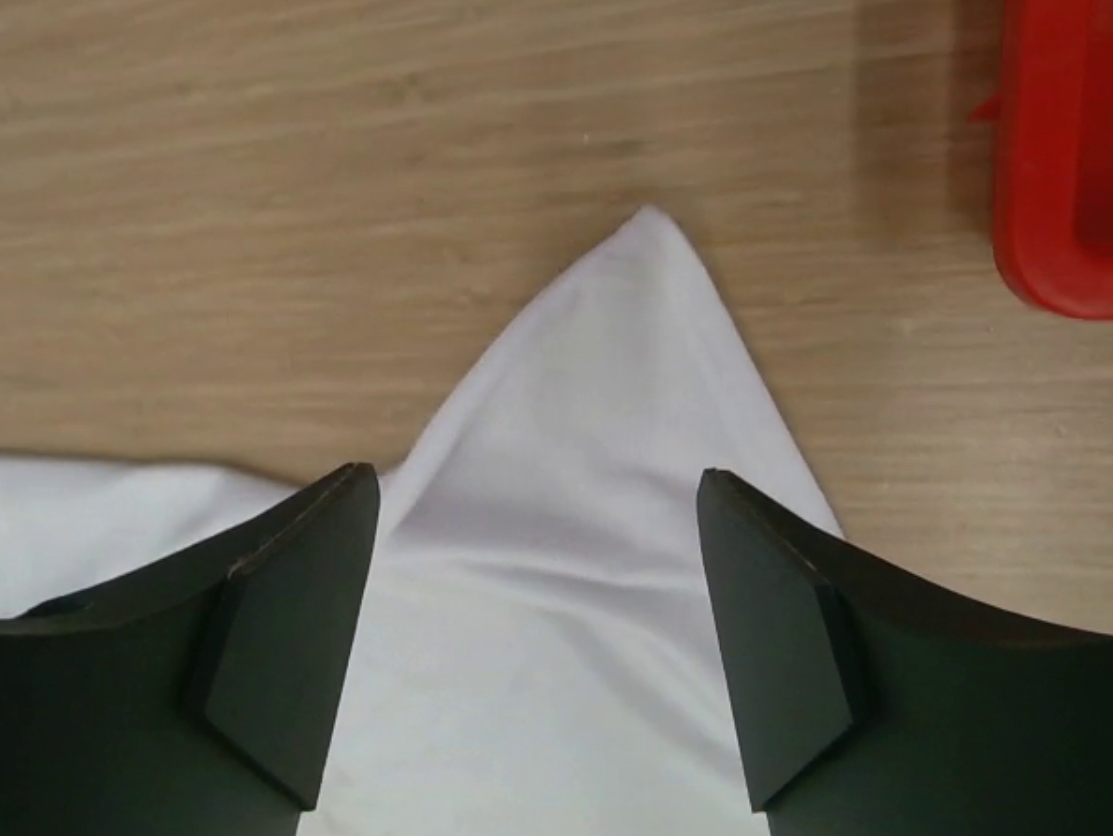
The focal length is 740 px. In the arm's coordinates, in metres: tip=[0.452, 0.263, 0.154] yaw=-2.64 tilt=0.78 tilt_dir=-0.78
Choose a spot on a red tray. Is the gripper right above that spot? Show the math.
Red tray: at (1070, 137)
Where the gripper would land: (637, 403)
Gap right in the picture ≈ 0.112 m
Gap up in the picture ≈ 0.077 m
Picture right, in the arm's axes = (cos(yaw), sin(yaw)) = (cos(-2.64), sin(-2.64)) = (-0.877, -0.481)
Picture up, in the arm's axes = (-sin(yaw), cos(yaw)) = (0.481, -0.877)
Move = gap right × picture right + gap up × picture up = 0.112 × (-0.877, -0.481) + 0.077 × (0.481, -0.877) = (-0.061, -0.121) m
New position = tip + move = (0.452, 0.263) + (-0.061, -0.121) = (0.391, 0.142) m
Distance to move = √((-0.061)² + (-0.121)²) = 0.136 m
Lined up (within 0.02 m)? 0.136 ≥ 0.02, so no
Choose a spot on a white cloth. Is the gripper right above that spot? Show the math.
White cloth: at (536, 690)
Where the gripper would land: (637, 403)
Gap right in the picture ≈ -0.041 m
Gap up in the picture ≈ -0.124 m
Picture right, in the arm's axes = (cos(yaw), sin(yaw)) = (cos(-2.64), sin(-2.64)) = (-0.877, -0.481)
Picture up, in the arm's axes = (-sin(yaw), cos(yaw)) = (0.481, -0.877)
Move = gap right × picture right + gap up × picture up = -0.041 × (-0.877, -0.481) + (-0.124) × (0.481, -0.877) = (-0.024, 0.128) m
New position = tip + move = (0.452, 0.263) + (-0.024, 0.128) = (0.428, 0.391) m
Distance to move = √((-0.024)² + 0.128²) = 0.130 m
Lined up (within 0.02 m)? 0.130 ≥ 0.02, so no
